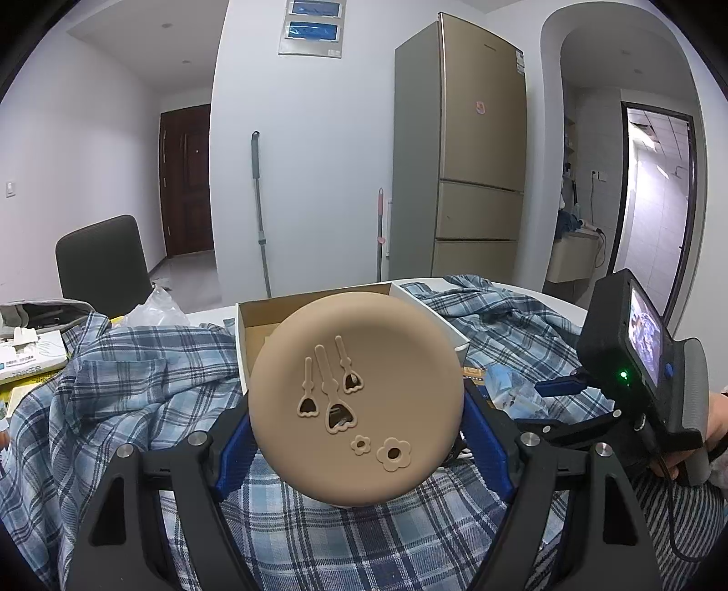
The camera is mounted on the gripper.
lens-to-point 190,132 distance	9 feet
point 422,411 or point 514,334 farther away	point 514,334
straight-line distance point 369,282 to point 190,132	11 feet
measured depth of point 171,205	10 feet
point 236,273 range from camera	4 feet
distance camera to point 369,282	5 feet
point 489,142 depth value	3 feet
